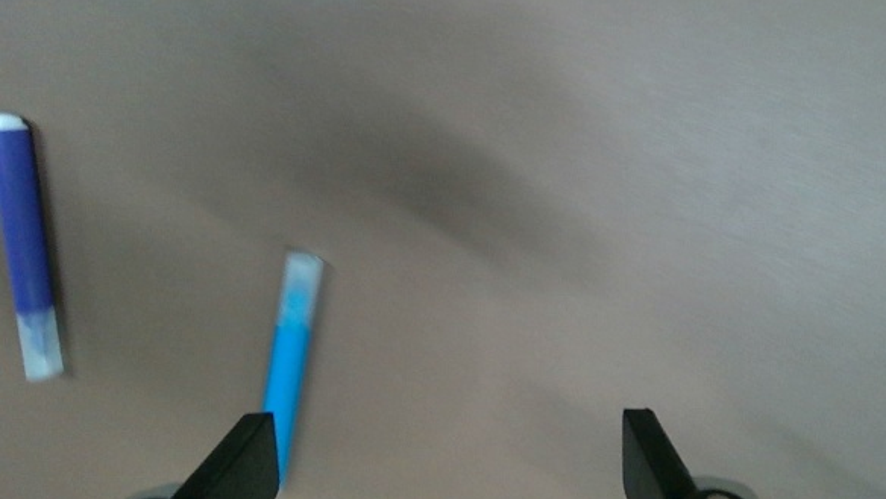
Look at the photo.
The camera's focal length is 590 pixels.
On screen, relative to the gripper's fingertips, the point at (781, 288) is higher.
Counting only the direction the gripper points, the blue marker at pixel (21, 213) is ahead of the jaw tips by 4.7 in.
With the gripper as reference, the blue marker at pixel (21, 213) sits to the left.
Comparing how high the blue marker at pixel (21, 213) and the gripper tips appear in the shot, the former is higher.
